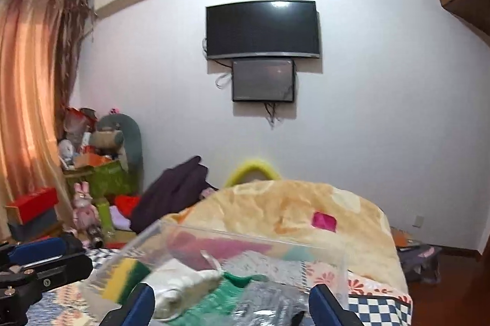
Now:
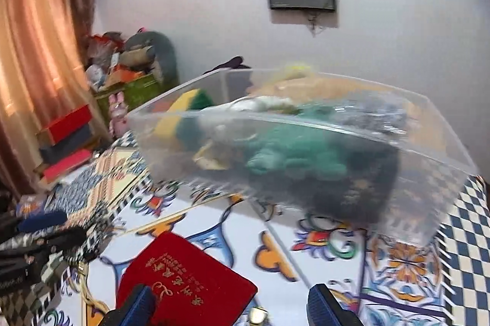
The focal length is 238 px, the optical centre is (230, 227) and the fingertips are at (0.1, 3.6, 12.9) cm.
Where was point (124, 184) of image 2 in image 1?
[81, 324]
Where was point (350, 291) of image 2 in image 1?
out of view
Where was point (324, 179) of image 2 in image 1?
out of view
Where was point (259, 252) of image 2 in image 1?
out of view
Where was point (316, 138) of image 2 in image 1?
out of view
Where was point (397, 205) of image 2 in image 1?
out of view
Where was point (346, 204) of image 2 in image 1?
out of view
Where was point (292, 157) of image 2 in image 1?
out of view
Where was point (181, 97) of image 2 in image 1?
[121, 266]
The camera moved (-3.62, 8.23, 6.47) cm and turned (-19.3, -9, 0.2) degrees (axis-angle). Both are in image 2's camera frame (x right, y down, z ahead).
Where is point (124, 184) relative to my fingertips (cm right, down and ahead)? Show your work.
Same point in image 1: (81, 324)
Lens distortion: too large to triangulate
Estimated depth ≈ 24.1 cm
Right of the camera ≈ -11.6 cm
Down from the camera ≈ -4.9 cm
From the fingertips = (right, down, depth) - fingertips = (-11.6, -4.9, 24.1) - (0.1, 3.6, 12.9) = (-11.7, -8.5, 11.2) cm
Between the fingers? no
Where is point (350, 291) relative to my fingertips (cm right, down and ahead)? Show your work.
Same point in image 1: out of view, so can't triangulate
Estimated depth ≈ 12.1 cm
Right of the camera ≈ 6.9 cm
Down from the camera ≈ 3.7 cm
From the fingertips = (right, down, depth) - fingertips = (6.9, 3.7, 12.1) - (0.1, 3.6, 12.9) = (6.8, 0.1, -0.8) cm
Between the fingers? no
